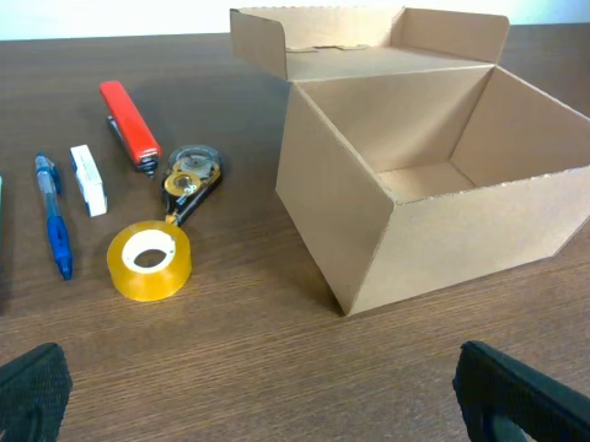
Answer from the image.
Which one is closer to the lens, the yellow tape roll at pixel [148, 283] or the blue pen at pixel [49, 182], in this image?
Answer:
Of the yellow tape roll at pixel [148, 283] and the blue pen at pixel [49, 182], the one in front from the camera's view is the yellow tape roll.
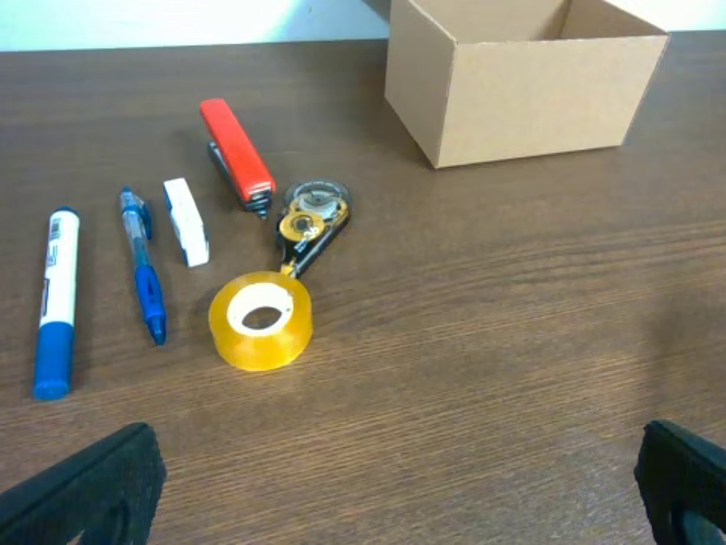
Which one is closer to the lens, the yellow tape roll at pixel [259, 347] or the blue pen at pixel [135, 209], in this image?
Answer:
Of the yellow tape roll at pixel [259, 347] and the blue pen at pixel [135, 209], the one in front from the camera's view is the yellow tape roll.
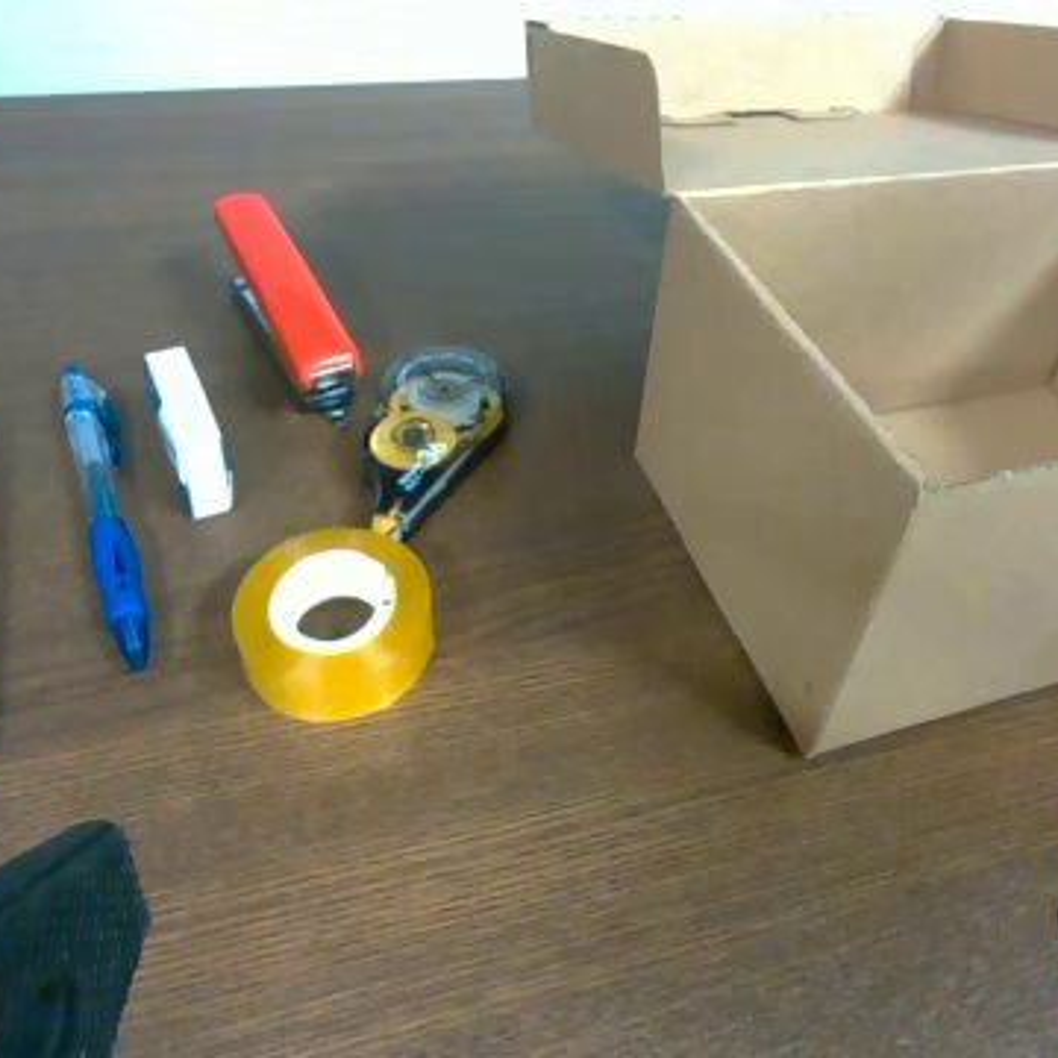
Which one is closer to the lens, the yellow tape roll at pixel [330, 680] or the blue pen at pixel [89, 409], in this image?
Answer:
Of the yellow tape roll at pixel [330, 680] and the blue pen at pixel [89, 409], the one in front from the camera's view is the yellow tape roll.
